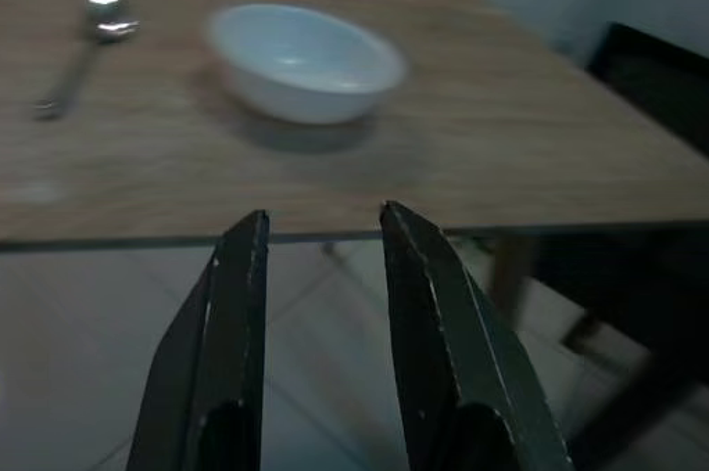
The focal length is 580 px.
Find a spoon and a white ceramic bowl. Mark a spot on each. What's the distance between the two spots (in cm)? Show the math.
Spoon: at (111, 25), depth ≈ 46.5 cm
White ceramic bowl: at (305, 67), depth ≈ 47.1 cm
Difference in the image plane ≈ 16.2 cm
Depth difference = 47.1 − 46.5 = 0.6 cm
Distance = √(difference in the image plane² + depth difference²) = √(16.2² + 0.6²) = 16.2 cm
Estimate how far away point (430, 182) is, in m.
0.39
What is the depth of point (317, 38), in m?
0.47
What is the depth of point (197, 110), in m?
0.40
